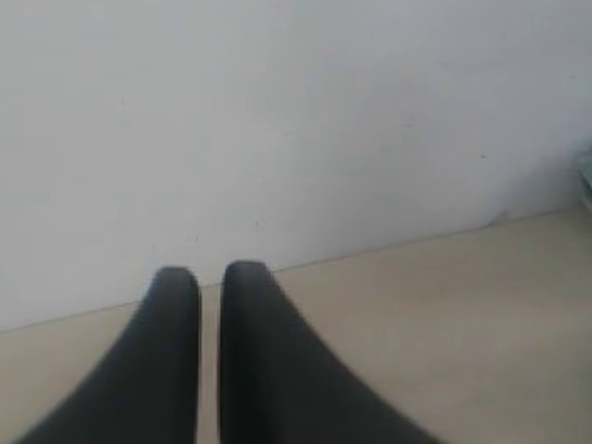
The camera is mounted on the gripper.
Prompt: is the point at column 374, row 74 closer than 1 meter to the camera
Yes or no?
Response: yes

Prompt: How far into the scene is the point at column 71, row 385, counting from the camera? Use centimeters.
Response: About 58.7 centimeters.

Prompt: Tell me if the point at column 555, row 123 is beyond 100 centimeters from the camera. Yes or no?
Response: no

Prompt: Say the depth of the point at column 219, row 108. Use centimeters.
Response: Close to 65.0 centimeters.

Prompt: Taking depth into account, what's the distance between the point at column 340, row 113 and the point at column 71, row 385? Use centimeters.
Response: 29.7 centimeters

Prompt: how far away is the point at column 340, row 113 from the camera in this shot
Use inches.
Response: Approximately 26.7 inches.

